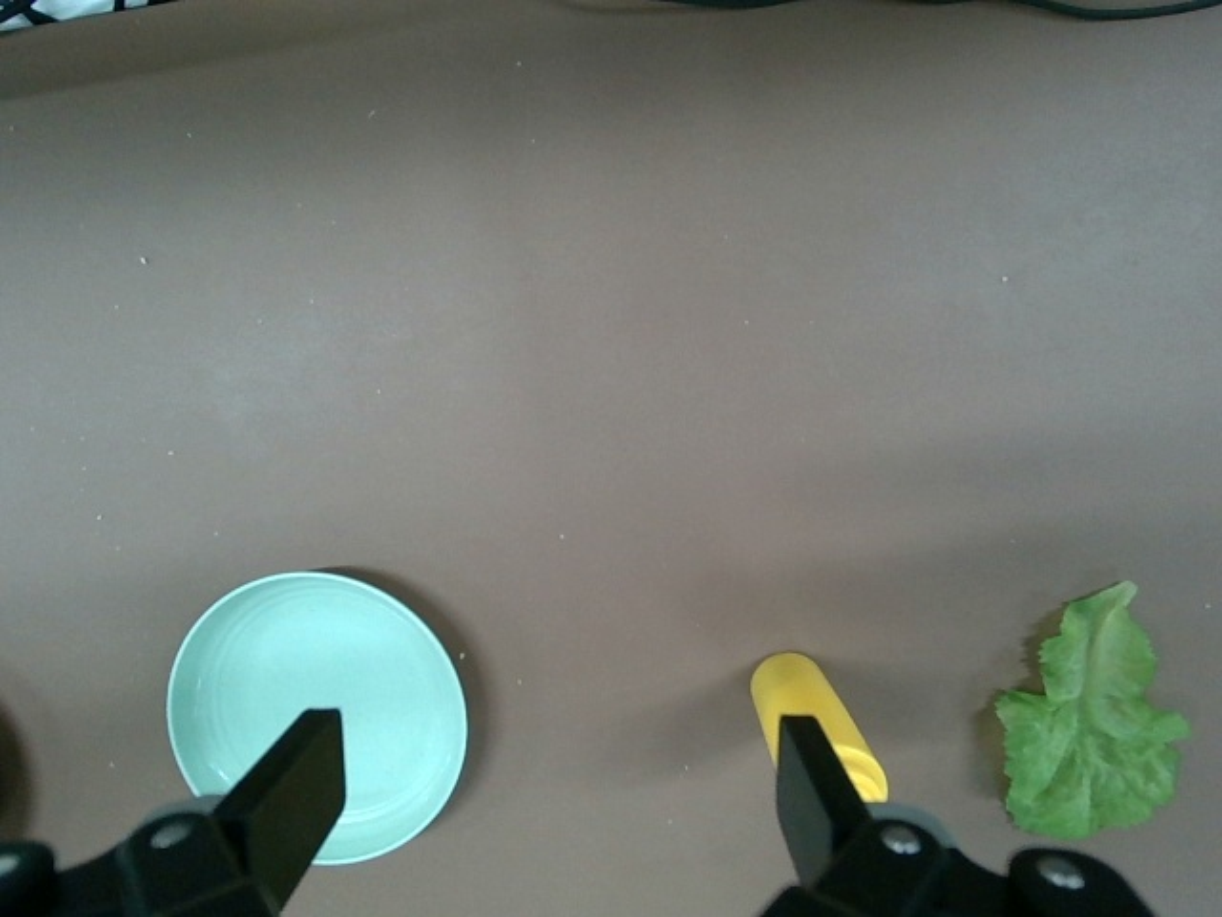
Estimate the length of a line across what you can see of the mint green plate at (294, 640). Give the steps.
True size: about 19.8 cm
Opposite edges: (187, 635), (453, 786)
Apparent size = sqrt((453 - 187)^2 + (786 - 635)^2) = 306 px
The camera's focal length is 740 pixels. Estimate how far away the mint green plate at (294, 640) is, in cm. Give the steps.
Distance from the camera = focal length * true size / apparent size = 740 * 19.8 / 306 = 47.9 cm
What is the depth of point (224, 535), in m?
0.494
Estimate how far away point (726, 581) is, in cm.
47.8
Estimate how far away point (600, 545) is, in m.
0.480
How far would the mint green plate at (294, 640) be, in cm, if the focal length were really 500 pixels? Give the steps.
Distance from the camera = focal length * true size / apparent size = 500 * 19.8 / 306 = 32.4 cm
